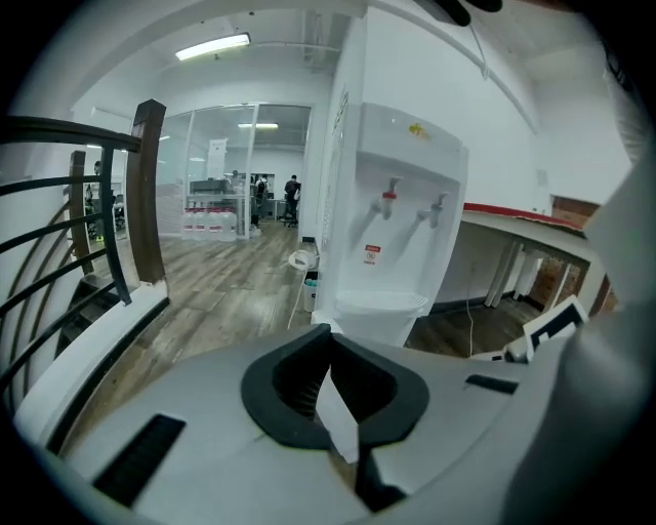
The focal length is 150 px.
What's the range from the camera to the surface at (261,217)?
4359mm
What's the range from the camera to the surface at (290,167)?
4001mm
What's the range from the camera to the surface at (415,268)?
346mm
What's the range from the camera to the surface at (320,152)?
2249mm
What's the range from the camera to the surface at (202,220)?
2022mm
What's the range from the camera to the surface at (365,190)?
264mm
